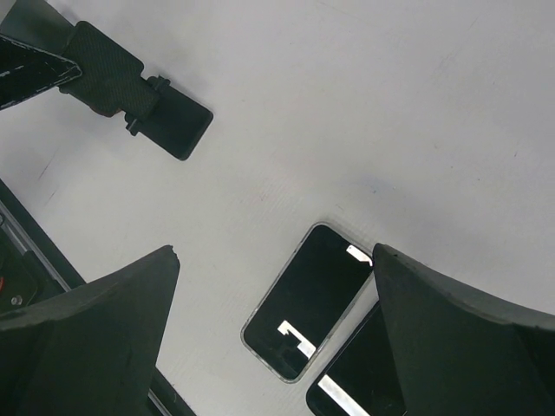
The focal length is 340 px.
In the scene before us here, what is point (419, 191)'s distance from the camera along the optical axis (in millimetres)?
317

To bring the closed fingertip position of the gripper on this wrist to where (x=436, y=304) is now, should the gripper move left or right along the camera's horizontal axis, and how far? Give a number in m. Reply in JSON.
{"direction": "right", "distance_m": 0.044}

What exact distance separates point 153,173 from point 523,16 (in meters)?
0.42

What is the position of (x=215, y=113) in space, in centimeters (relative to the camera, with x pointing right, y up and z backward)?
(-7.5, 11.8, -40.5)

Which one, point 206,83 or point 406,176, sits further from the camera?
point 206,83

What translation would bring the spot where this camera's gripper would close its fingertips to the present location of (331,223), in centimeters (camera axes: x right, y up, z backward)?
(5.5, 0.7, -19.0)

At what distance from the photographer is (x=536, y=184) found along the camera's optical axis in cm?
28.6

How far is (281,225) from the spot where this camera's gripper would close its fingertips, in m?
0.21

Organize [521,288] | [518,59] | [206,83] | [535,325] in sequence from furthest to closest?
[206,83], [518,59], [521,288], [535,325]

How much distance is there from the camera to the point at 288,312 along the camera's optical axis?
0.33 meters

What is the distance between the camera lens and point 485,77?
0.31 m

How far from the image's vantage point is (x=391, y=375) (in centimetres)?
29.3

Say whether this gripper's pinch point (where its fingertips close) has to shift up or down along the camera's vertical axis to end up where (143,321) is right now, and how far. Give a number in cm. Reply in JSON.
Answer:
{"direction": "down", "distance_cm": 1.9}

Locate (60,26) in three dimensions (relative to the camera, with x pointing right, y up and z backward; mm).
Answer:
(-252, 216, -388)

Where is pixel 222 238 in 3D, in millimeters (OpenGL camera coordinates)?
(-62, -29, -377)

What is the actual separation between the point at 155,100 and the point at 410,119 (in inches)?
10.53

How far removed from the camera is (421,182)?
317mm

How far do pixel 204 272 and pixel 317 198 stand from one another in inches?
5.94

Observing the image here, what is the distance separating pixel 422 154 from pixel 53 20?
434 mm

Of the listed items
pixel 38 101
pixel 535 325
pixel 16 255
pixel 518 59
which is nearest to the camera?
pixel 535 325

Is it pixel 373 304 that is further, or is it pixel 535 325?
pixel 373 304

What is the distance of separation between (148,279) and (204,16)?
1.388ft

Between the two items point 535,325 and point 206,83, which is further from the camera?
point 206,83

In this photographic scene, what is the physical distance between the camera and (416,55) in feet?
1.10

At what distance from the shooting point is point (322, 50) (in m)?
0.37

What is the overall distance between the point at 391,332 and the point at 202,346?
28.9 cm

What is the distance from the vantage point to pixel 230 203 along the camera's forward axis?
1.249ft
